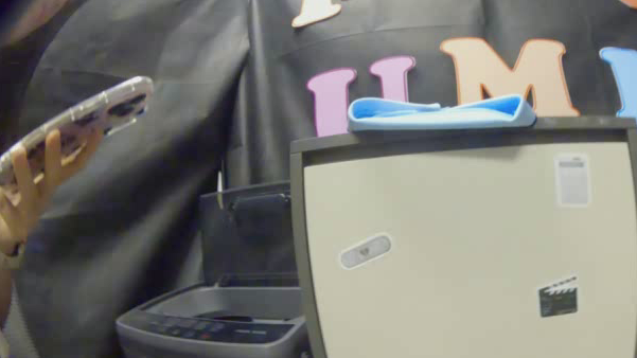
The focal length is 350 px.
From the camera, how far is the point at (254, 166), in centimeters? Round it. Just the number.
96
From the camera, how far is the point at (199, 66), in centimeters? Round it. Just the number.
89
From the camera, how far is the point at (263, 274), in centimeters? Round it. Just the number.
68
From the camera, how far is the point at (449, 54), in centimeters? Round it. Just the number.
79
